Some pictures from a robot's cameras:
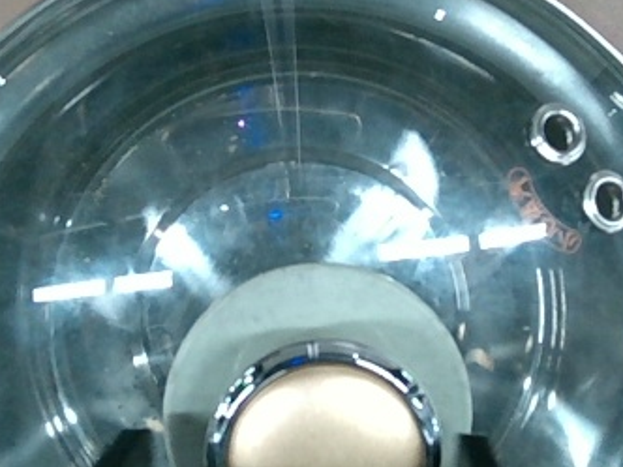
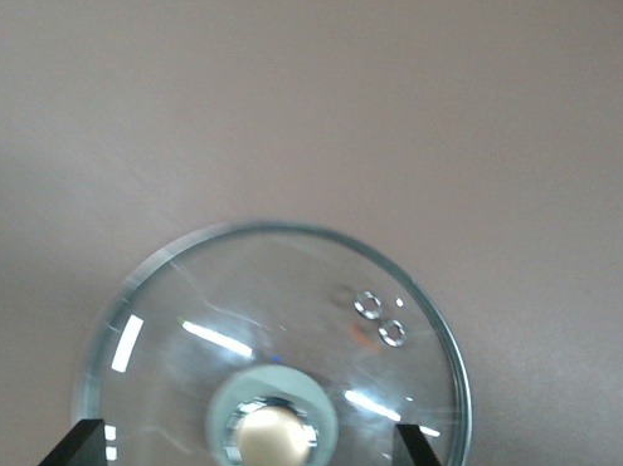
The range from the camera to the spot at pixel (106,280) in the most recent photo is 0.300m.
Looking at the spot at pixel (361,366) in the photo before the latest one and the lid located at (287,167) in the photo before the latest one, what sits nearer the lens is the spot at pixel (361,366) in the photo before the latest one.
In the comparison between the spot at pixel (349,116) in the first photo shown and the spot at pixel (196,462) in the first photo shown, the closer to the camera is the spot at pixel (196,462) in the first photo shown.
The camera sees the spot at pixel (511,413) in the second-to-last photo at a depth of 0.196m.
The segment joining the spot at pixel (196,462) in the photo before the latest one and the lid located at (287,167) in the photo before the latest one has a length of 0.077m.
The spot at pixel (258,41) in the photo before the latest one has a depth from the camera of 0.186m.
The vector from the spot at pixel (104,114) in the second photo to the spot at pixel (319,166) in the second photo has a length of 0.143m.
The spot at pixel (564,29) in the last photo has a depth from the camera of 0.334m.
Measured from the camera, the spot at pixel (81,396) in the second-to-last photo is 0.203m away.
